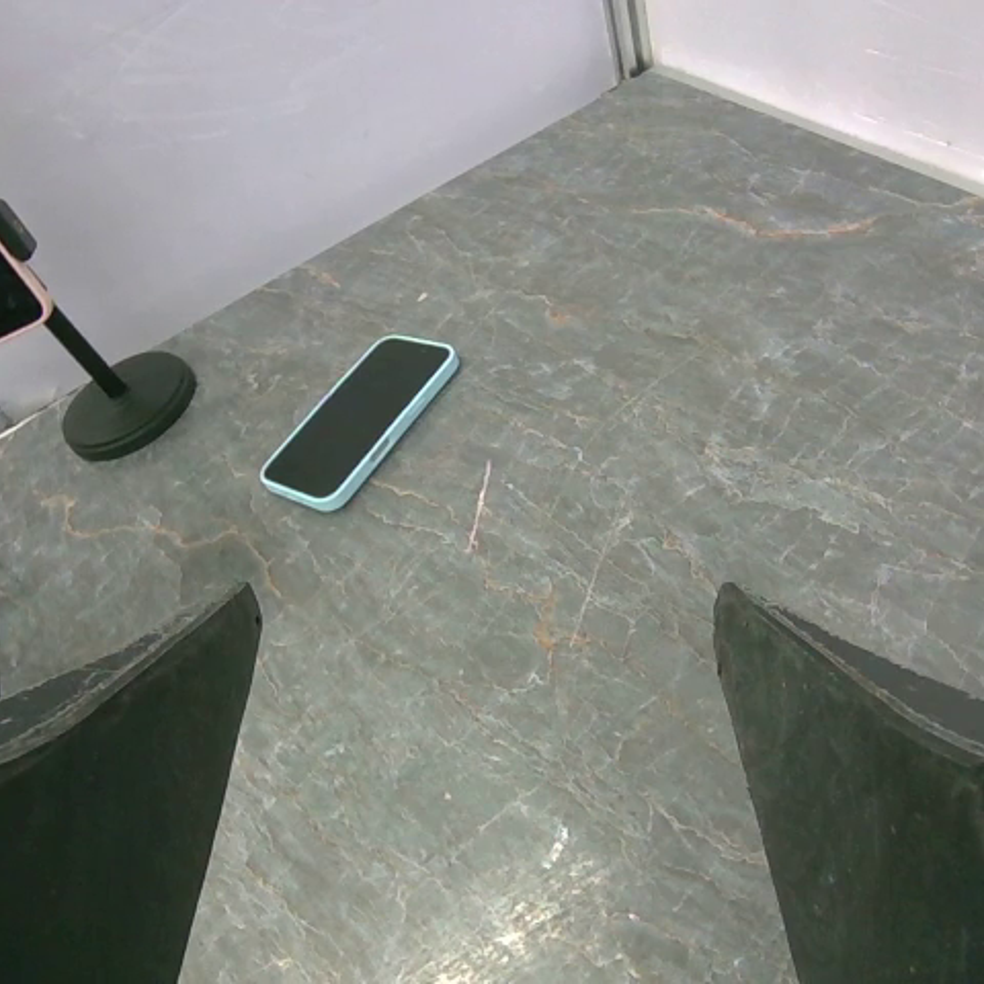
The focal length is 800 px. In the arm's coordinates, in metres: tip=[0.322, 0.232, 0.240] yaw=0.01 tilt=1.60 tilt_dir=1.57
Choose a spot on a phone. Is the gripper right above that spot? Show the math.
Phone: at (339, 445)
Spot straight below the gripper: (638, 925)
Gap right in the image ≈ -0.158 m
Gap up in the image ≈ 0.295 m
Image right, in the arm's axes = (cos(yaw), sin(yaw)) = (cos(0.01), sin(0.01)) = (1.000, 0.010)
Image up, in the arm's axes = (-sin(yaw), cos(yaw)) = (-0.010, 1.000)
Move = gap right × image right + gap up × image up = -0.158 × (1.000, 0.010) + 0.295 × (-0.010, 1.000) = (-0.161, 0.293) m
Goal = tip + move = (0.322, 0.232) + (-0.161, 0.293) = (0.161, 0.525) m
Length of the move = √((-0.161)² + 0.293²) = 0.334 m
Lined up (within 0.02 m)? 0.334 ≥ 0.02, so no
